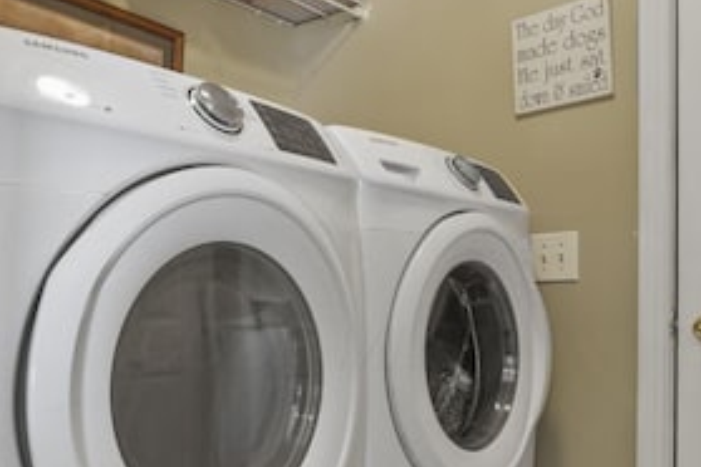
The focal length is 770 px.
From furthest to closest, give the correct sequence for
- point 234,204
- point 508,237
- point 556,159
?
point 556,159, point 508,237, point 234,204

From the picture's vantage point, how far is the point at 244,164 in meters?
1.01

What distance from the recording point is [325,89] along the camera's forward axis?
241cm

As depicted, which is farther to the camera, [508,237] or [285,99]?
[285,99]

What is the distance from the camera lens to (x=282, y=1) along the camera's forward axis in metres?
2.30

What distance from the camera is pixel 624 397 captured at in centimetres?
173

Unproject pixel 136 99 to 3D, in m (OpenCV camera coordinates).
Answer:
(-0.25, -0.15, 0.91)

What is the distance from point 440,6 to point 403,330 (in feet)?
3.93

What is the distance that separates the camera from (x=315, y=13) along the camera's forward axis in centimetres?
240

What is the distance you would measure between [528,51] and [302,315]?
3.82 ft

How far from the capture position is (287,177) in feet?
3.53

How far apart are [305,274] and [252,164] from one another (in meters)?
0.17

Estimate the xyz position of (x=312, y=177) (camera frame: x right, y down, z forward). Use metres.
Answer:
(-0.06, -0.08, 1.12)

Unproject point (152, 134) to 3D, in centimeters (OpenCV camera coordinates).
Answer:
(-23, -11, 89)

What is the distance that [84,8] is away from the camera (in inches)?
72.0

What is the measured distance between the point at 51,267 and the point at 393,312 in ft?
2.00

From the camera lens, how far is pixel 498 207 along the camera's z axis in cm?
159

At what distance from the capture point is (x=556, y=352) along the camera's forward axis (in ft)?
6.08

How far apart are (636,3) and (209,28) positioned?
3.55ft

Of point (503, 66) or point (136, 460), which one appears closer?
point (136, 460)

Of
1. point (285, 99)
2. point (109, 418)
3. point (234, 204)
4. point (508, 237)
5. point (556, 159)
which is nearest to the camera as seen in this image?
point (109, 418)

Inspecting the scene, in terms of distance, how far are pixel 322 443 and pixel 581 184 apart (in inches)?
42.0

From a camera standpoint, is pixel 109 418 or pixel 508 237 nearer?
pixel 109 418
